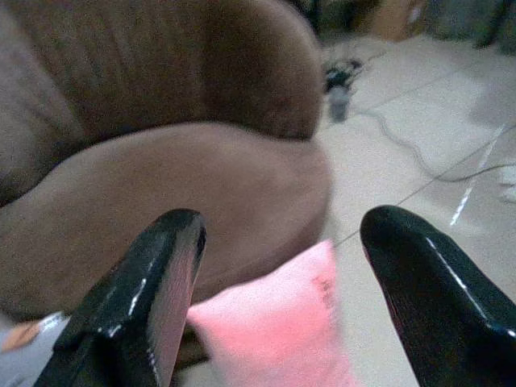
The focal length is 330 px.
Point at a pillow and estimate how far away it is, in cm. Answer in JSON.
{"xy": [269, 334], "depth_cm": 53.2}
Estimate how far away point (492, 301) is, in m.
0.060
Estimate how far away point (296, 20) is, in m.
0.782
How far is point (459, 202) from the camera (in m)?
1.176
